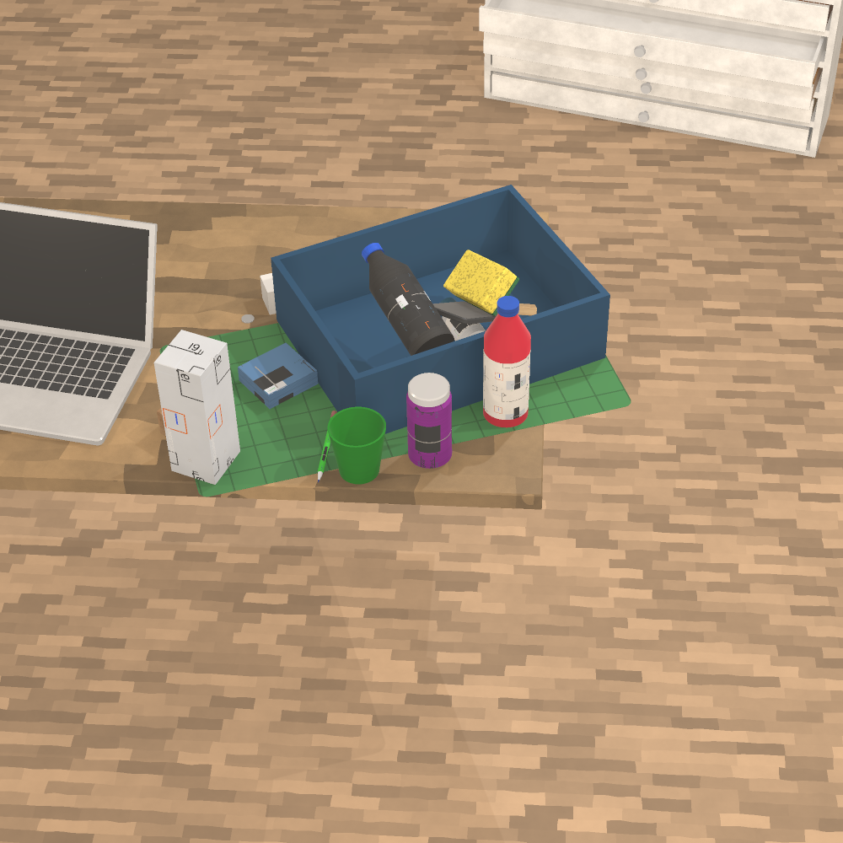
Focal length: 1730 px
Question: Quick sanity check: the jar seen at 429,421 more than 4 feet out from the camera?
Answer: yep

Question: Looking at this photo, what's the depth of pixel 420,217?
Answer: 8.6 feet

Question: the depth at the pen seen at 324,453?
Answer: 7.9 feet

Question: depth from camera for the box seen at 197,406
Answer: 7.5 feet

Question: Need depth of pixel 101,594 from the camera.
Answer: 10.7 feet

